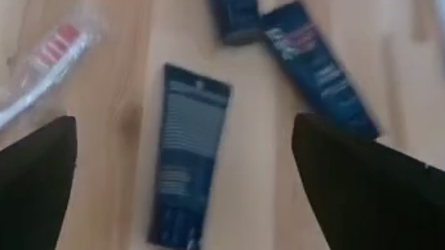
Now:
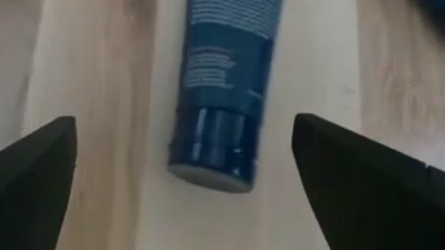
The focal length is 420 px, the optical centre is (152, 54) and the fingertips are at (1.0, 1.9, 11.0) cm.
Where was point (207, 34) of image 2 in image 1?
[173, 157]
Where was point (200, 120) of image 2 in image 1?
[167, 217]
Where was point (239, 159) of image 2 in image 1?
[191, 240]
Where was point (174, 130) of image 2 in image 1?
[151, 221]
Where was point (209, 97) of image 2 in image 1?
[173, 202]
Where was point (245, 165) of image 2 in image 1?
[195, 244]
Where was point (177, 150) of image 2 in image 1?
[152, 235]
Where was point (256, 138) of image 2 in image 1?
[201, 228]
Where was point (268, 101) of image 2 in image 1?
[210, 203]
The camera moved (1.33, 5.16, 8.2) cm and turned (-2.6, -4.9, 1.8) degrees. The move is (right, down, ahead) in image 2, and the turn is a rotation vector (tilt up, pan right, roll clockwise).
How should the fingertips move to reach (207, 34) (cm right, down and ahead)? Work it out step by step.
Same point in image 1: (173, 157)
Lens distortion: small
Corrected for the turn = (173, 157) rotated by (2.6, 4.9, -1.8) degrees = (212, 136)
Parallax in y = 136 - 34 = 102 px
Pixels from centre = 136 - 54 = 82 px
Depth = (focal length * move down - pixels from centre * move ahead) / parallax = (420 * 5.16 - 82 * 8.2) / 102 = (2167.2 - 672.4) / 102 = 1494.8 / 102 = 14.7 cm
Right of the camera = (x - centre x) * depth / focal length = (207 - 152) * 14.7 / 420 = 1.9 cm
Down from the camera = (y - centre y) * depth / focal length = (34 - 54) * 14.7 / 420 = -0.7 cm
From the fingertips = (right, down, depth) - fingertips = (1.9, -0.7, 14.7) - (1.0, 1.9, 11.0) = (0.9, -2.6, 3.7) cm
Would the fingertips close on that exact spot? no
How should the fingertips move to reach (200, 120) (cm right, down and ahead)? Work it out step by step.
Same point in image 1: (167, 217)
Lens distortion: small
Corrected for the turn = (167, 217) rotated by (2.6, 4.9, -1.8) degrees = (207, 195)
Parallax in y = 195 - 120 = 75 px
Pixels from centre = 195 - 54 = 141 px
Depth = (focal length * move down - pixels from centre * move ahead) / parallax = (420 * 5.16 - 141 * 8.2) / 75 = (2167.2 - 1156.2) / 75 = 1011 / 75 = 13.5 cm
Right of the camera = (x - centre x) * depth / focal length = (200 - 152) * 13.5 / 420 = 1.5 cm
Down from the camera = (y - centre y) * depth / focal length = (120 - 54) * 13.5 / 420 = 2.1 cm
From the fingertips = (right, down, depth) - fingertips = (1.5, 2.1, 13.5) - (1.0, 1.9, 11.0) = (0.5, 0.2, 2.5) cm
Would the fingertips close on that exact spot? no
